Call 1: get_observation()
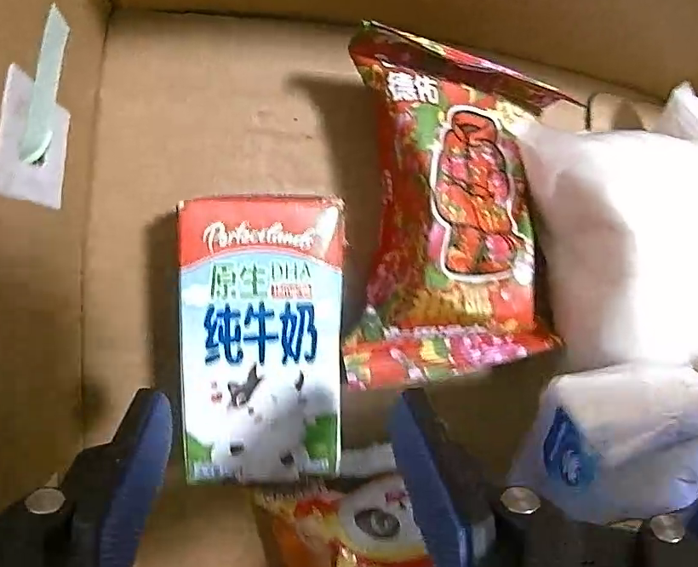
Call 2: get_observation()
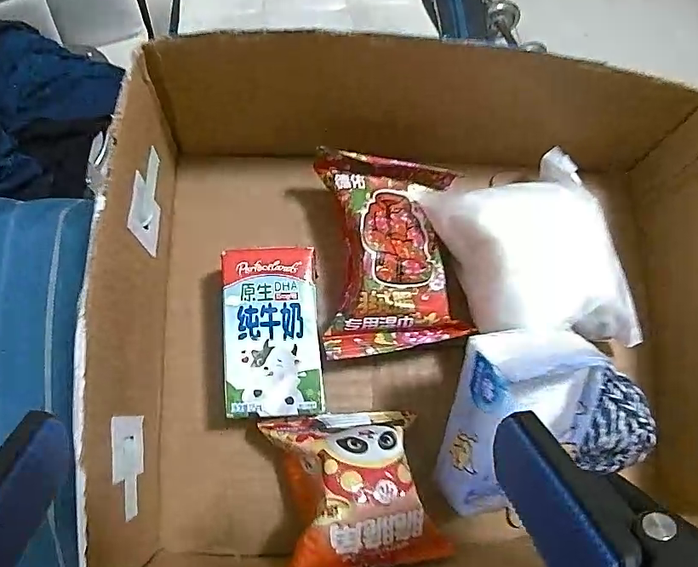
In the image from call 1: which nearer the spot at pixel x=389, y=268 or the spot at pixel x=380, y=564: spot at pixel x=380, y=564
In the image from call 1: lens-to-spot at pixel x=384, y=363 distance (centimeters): 17
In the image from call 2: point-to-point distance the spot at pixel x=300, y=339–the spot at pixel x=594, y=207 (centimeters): 18
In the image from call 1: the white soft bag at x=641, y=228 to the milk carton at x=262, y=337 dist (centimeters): 12
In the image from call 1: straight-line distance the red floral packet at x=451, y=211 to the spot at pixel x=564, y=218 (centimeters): 5
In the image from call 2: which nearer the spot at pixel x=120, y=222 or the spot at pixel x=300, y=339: spot at pixel x=120, y=222
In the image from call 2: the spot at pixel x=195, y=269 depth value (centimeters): 29
